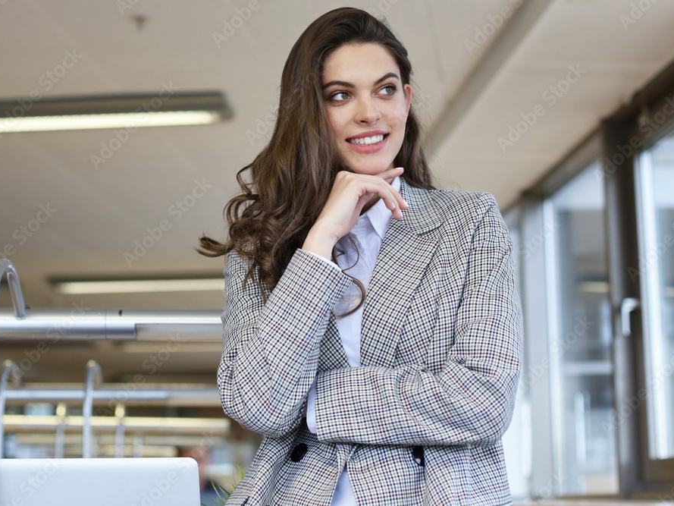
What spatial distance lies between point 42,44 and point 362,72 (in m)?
2.89

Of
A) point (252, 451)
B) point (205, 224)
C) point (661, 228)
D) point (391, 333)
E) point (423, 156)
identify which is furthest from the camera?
point (252, 451)

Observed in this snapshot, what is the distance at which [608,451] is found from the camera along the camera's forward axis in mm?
4381

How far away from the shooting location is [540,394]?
17.6ft

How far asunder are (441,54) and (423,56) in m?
0.09

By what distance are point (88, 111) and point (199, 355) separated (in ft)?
29.0

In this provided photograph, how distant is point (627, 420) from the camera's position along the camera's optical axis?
400 cm

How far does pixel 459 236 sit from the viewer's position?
4.01 feet

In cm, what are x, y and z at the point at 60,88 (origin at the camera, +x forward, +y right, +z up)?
(421, -145, 86)

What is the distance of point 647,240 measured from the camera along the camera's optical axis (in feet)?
13.1

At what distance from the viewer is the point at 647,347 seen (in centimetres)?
391

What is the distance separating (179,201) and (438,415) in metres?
5.26

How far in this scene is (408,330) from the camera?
117 cm

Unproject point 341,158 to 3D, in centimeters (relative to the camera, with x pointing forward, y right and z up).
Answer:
(134, 1, 16)

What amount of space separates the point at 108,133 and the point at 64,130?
249 mm

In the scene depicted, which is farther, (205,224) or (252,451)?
(252,451)

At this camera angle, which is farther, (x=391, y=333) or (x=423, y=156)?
(x=423, y=156)

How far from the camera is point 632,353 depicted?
404 cm

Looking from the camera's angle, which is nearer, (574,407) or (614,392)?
(614,392)

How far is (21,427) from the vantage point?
3.00 m

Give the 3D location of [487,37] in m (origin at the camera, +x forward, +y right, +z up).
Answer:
(3.74, 0.70, 1.00)

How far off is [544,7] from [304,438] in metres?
2.53

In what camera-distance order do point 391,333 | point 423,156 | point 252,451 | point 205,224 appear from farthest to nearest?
point 252,451 → point 205,224 → point 423,156 → point 391,333
